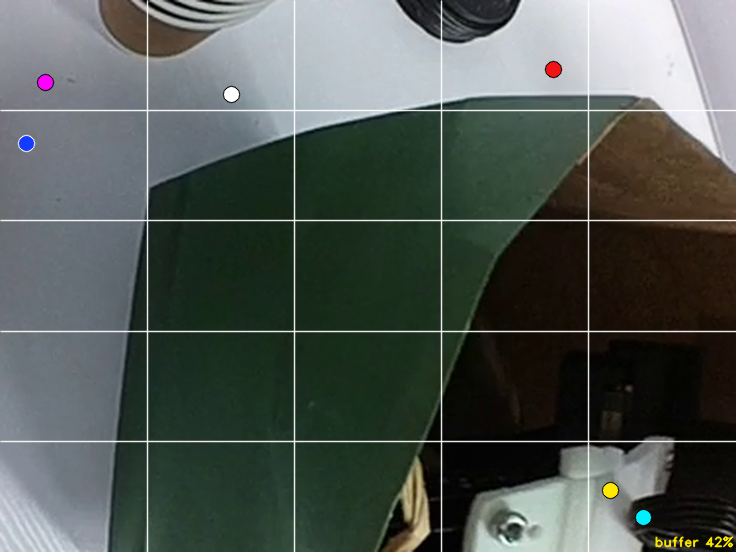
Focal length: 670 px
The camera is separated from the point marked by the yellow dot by 14.0cm.
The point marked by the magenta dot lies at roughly 31.1cm from the camera.
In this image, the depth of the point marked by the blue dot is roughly 30.7cm.
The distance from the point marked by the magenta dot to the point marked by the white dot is 10.6cm.
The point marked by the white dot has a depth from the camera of 36.5cm.
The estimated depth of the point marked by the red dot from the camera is 50.0cm.
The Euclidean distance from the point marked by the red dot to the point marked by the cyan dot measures 42.8cm.
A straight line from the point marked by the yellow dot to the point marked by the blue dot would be 30.9cm long.
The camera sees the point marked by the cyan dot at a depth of 14.4cm.
